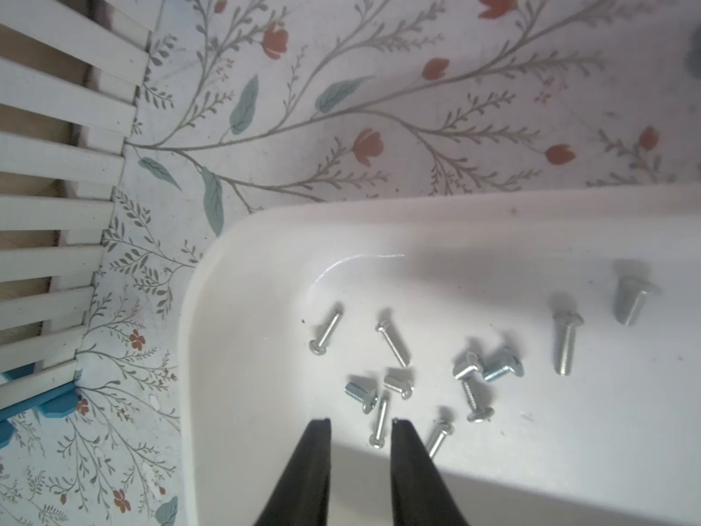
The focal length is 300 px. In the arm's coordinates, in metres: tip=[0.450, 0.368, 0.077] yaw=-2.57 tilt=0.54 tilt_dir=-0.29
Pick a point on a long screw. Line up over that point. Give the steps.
Long screw: pixel (319, 343)
Going straight down, the gripper lands at: (403, 370)
Gap right in the image ≈ -0.045 m
Gap up in the image ≈ 0.008 m
Image right, in the arm's axes = (cos(yaw), sin(yaw)) = (cos(-2.57), sin(-2.57)) = (-0.841, -0.541)
Image up, in the arm's axes = (-sin(yaw), cos(yaw)) = (0.541, -0.841)
Move = gap right * image right + gap up * image up = -0.045 * (-0.841, -0.541) + 0.008 * (0.541, -0.841) = (0.042, 0.018) m
Goal = tip + move = (0.450, 0.368) + (0.042, 0.018) = (0.492, 0.386) m
Length of the move = sqrt(0.042^2 + 0.018^2) = 0.046 m
Lined up already (within 0.02 m)? 0.046 >= 0.02, so no
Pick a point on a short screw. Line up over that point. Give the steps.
Short screw: pixel (385, 326)
Going straight down, the gripper lands at: (403, 370)
Gap right in the image ≈ -0.009 m
Gap up in the image ≈ 0.020 m
Image right, in the arm's axes = (cos(yaw), sin(yaw)) = (cos(-2.57), sin(-2.57)) = (-0.841, -0.541)
Image up, in the arm's axes = (-sin(yaw), cos(yaw)) = (0.541, -0.841)
Move = gap right * image right + gap up * image up = -0.009 * (-0.841, -0.541) + 0.020 * (0.541, -0.841) = (0.018, -0.012) m
Goal = tip + move = (0.450, 0.368) + (0.018, -0.012) = (0.468, 0.356) m
Length of the move = sqrt(0.018^2 + (-0.012)^2) = 0.022 m
Lined up already (within 0.02 m)? 0.022 >= 0.02, so no
